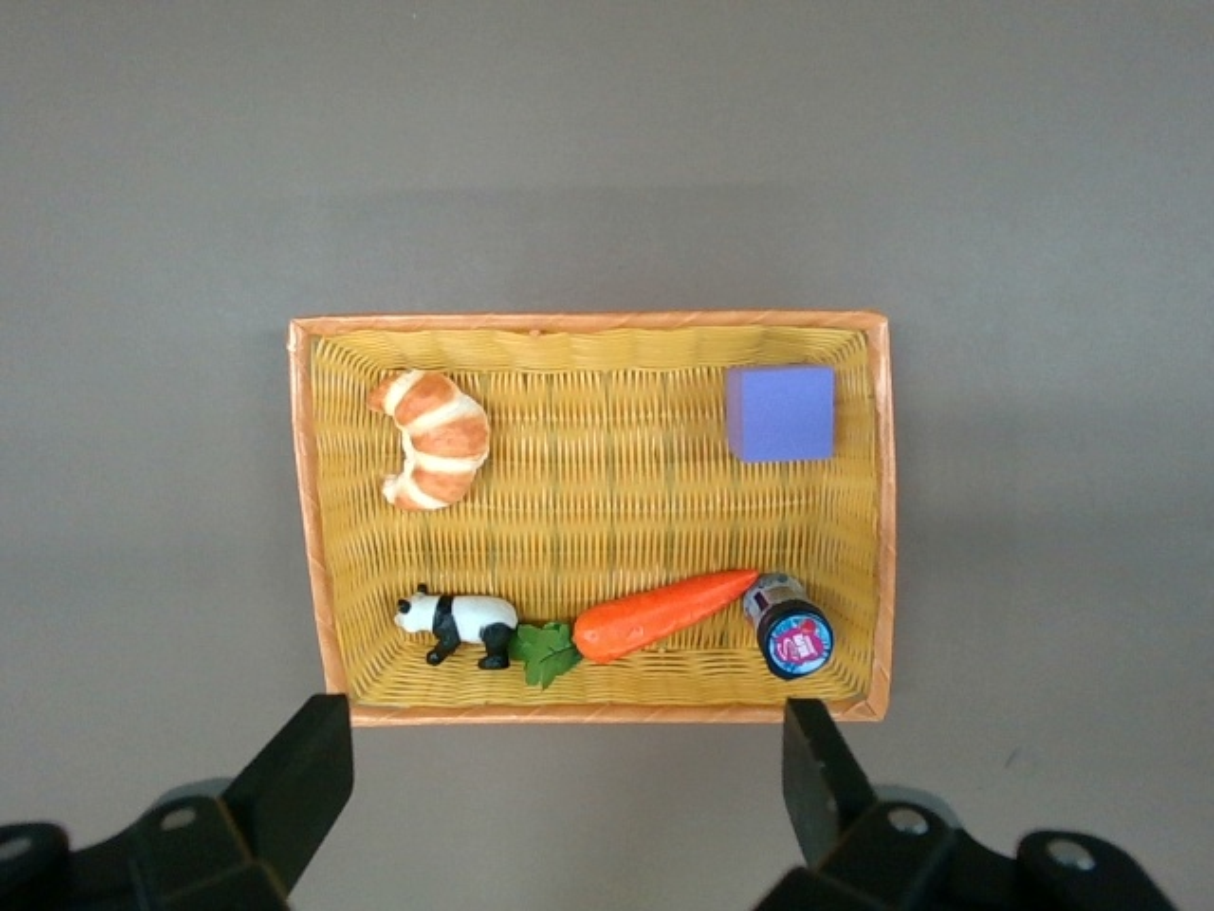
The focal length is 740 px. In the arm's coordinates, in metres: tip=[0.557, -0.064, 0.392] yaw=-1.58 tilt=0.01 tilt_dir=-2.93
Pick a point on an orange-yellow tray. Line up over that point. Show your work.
Orange-yellow tray: pixel (607, 477)
Where the gripper would land: (598, 493)
Offset right in the picture: about 0.007 m
Offset up in the picture: about 0.012 m
Picture right, in the arm's axes = (cos(yaw), sin(yaw)) = (cos(-1.58), sin(-1.58)) = (-0.009, -1.000)
Picture up, in the arm's axes = (-sin(yaw), cos(yaw)) = (1.000, -0.009)
Move = offset right * picture right + offset up * picture up = 0.007 * (-0.009, -1.000) + 0.012 * (1.000, -0.009) = (0.012, -0.007) m
New position = tip + move = (0.557, -0.064) + (0.012, -0.007) = (0.569, -0.071) m
Length of the move = sqrt(0.012^2 + (-0.007)^2) = 0.014 m
Already lined up (within 0.02 m)? 0.014 < 0.02, so yes
